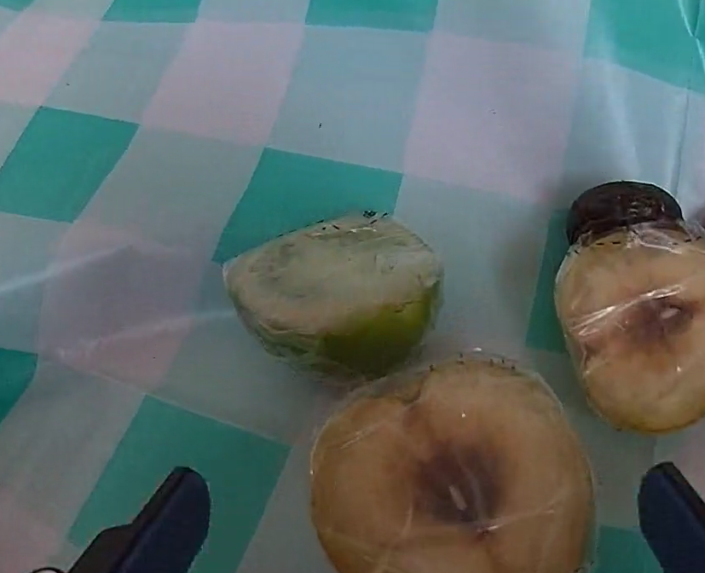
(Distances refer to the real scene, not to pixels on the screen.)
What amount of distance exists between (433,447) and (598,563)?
0.194 ft

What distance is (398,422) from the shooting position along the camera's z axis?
0.359ft

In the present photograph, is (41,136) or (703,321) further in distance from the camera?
(41,136)

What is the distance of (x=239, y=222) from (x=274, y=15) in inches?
3.76

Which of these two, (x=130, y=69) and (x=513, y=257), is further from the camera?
(x=130, y=69)

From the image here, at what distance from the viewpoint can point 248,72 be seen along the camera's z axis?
0.21 m

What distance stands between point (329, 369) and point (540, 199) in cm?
9.9

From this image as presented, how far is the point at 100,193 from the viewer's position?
185mm

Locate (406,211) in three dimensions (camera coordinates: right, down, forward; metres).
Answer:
(0.019, -0.028, 0.192)

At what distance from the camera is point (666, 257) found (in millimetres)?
133

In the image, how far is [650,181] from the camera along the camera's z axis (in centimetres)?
16.6

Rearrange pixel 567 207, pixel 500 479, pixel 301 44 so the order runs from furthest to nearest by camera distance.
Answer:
1. pixel 301 44
2. pixel 567 207
3. pixel 500 479

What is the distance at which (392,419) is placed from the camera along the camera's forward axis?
11.0cm

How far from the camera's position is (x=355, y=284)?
14.6 cm

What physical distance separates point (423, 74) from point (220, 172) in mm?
86

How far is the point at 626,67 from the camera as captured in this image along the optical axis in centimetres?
16.0

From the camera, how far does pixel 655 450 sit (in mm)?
130

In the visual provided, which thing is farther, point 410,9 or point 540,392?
point 410,9

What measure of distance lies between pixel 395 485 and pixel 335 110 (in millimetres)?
148

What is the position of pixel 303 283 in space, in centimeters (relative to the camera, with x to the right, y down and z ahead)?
(-1.4, -0.1, 14.9)

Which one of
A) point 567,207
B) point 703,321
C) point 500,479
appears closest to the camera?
point 500,479

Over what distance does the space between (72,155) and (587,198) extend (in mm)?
197

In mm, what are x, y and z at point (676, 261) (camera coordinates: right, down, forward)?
(93, -9, 132)
